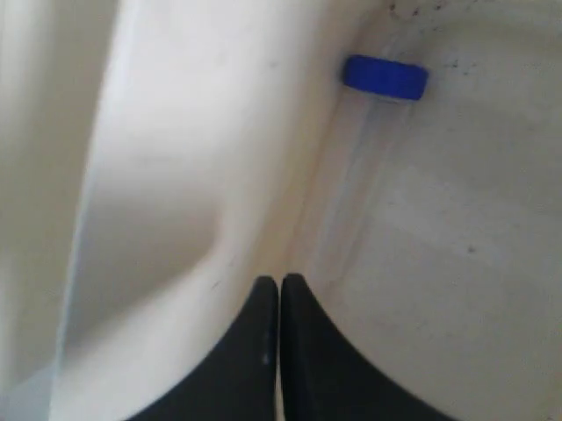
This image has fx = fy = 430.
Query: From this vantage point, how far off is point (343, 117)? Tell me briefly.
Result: 19.6 cm or so.
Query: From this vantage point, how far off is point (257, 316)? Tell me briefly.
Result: 9.4 cm or so.
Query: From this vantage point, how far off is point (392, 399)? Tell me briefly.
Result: 6.4 cm or so.
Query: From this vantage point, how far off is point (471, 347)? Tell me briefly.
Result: 19.4 cm or so.
